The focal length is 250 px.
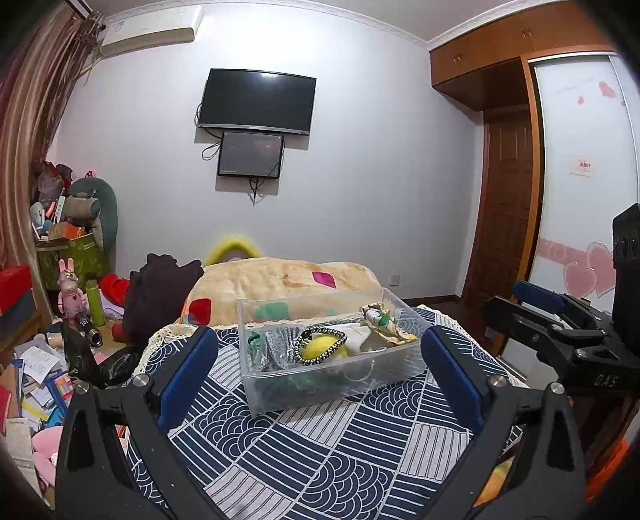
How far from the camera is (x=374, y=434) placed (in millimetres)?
217

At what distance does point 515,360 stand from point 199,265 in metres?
1.774

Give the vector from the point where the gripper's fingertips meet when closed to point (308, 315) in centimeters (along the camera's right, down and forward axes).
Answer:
(-2.1, 6.1, 28.1)

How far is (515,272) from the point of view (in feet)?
5.217

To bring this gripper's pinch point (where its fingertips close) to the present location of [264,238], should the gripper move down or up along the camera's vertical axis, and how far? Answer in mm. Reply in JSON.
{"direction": "up", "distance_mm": 173}

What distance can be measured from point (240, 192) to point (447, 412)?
1556 mm

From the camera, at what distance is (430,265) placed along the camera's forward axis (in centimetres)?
210.9

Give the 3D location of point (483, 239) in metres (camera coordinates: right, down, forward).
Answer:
(1.550, -0.185, 1.977)

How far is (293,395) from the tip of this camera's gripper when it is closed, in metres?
0.163

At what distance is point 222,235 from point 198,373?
5.170 ft

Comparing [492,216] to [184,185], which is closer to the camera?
[184,185]

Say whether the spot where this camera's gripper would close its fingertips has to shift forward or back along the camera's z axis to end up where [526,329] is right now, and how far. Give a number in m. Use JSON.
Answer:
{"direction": "back", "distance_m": 0.040}

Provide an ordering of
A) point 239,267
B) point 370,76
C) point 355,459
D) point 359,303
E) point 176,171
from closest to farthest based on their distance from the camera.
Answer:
point 355,459
point 359,303
point 239,267
point 176,171
point 370,76

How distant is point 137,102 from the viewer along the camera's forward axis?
3.499 ft

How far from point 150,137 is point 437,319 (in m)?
1.800

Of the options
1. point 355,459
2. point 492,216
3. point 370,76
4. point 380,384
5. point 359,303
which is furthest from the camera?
point 492,216

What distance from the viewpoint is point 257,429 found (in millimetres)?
218

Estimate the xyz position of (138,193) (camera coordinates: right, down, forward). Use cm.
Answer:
(-121.0, -43.7, 126.4)

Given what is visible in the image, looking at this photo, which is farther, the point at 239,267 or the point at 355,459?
the point at 239,267

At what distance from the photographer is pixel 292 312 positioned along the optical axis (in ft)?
1.305

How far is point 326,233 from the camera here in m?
1.738

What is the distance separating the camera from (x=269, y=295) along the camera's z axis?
747mm

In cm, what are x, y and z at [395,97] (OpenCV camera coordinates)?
(59.3, -128.1, 158.3)

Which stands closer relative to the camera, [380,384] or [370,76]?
[380,384]

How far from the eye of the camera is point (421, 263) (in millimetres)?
2067

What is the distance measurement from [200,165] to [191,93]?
0.536 metres

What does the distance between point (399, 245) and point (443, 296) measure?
0.855 m
